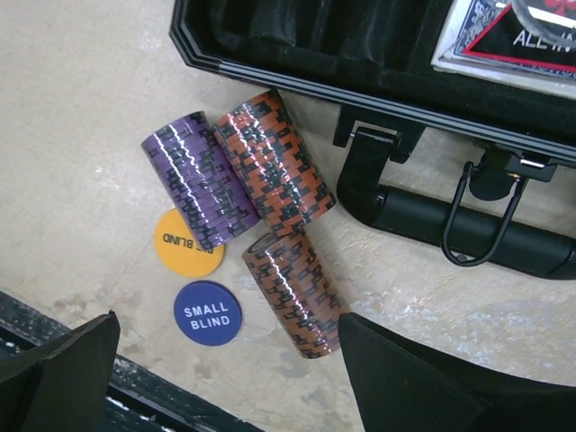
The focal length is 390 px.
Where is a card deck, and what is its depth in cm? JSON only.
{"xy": [474, 22], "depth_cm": 16.1}
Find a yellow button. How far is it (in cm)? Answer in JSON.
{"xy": [182, 246], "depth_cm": 25.4}
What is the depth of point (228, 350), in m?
0.27
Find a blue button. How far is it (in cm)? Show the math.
Pixel: (209, 311)
Edges: (182, 288), (233, 338)
Size in the image = √((233 - 182)² + (338 - 288)²) = 71 px
Actual size ≈ 4.9 cm
Distance = focal length · actual size / size in the image = 390 · 4.9 / 71 = 26.9 cm
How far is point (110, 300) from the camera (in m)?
0.28
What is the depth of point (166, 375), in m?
0.29
